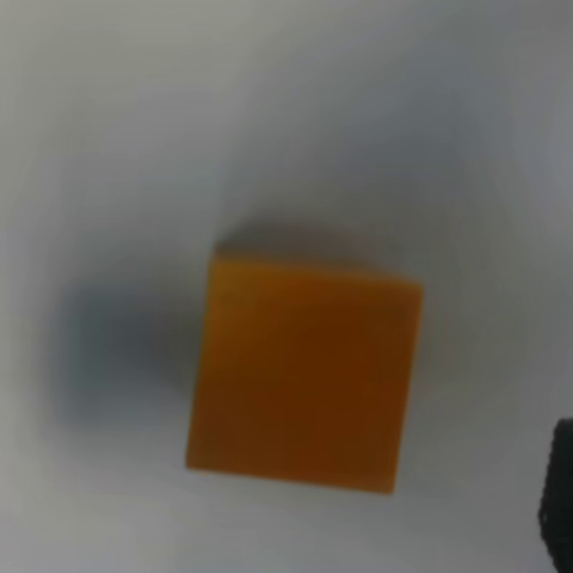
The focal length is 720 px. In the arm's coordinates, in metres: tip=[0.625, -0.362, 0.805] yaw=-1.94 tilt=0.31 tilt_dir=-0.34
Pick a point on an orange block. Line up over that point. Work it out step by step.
Orange block: pixel (302, 369)
Where the gripper would land: (236, 442)
Offset right in the image: about 0.013 m
Offset up in the image: about 0.015 m
Image right, in the arm's axes = (cos(yaw), sin(yaw)) = (cos(-1.94), sin(-1.94)) = (-0.361, -0.933)
Image up, in the arm's axes = (-sin(yaw), cos(yaw)) = (0.933, -0.361)
Move = offset right * image right + offset up * image up = 0.013 * (-0.361, -0.933) + 0.015 * (0.933, -0.361) = (0.009, -0.018) m
New position = tip + move = (0.625, -0.362) + (0.009, -0.018) = (0.634, -0.380) m
Length of the move = sqrt(0.009^2 + (-0.018)^2) = 0.02012 m
Lined up to begin with (within 0.02 m)? 0.02012 >= 0.02, so no
